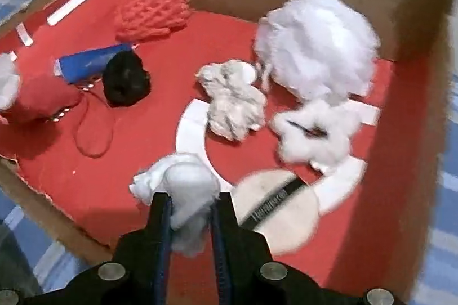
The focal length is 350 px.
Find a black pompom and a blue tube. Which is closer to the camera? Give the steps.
Black pompom: pixel (127, 80), depth ≈ 26.8 cm
Blue tube: pixel (90, 61), depth ≈ 29.8 cm
Compare the depths: 26.8 < 29.8
Closer: black pompom
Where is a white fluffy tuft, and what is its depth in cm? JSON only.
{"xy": [186, 187], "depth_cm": 12.2}
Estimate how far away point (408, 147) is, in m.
0.190
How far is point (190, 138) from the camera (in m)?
0.250
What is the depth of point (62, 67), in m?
0.287
